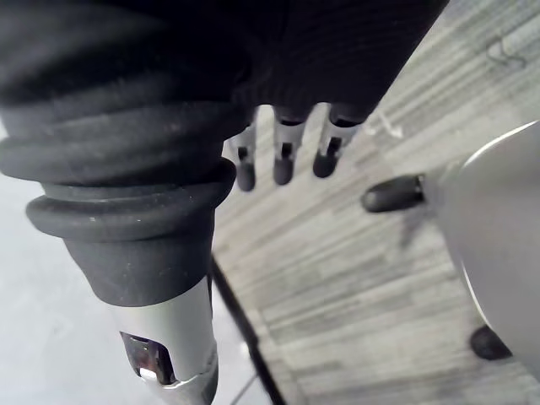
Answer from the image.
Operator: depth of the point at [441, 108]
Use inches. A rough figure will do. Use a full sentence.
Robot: The point at [441, 108] lies at roughly 19 inches from the camera.
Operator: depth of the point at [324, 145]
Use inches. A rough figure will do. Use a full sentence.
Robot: The point at [324, 145] lies at roughly 7 inches from the camera.
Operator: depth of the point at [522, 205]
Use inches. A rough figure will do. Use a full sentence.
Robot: The point at [522, 205] lies at roughly 6 inches from the camera.
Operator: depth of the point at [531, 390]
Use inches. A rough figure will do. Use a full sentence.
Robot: The point at [531, 390] lies at roughly 18 inches from the camera.
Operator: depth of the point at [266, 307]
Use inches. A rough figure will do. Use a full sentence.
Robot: The point at [266, 307] lies at roughly 29 inches from the camera.
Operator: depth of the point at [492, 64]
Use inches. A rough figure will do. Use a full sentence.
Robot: The point at [492, 64] lies at roughly 17 inches from the camera.
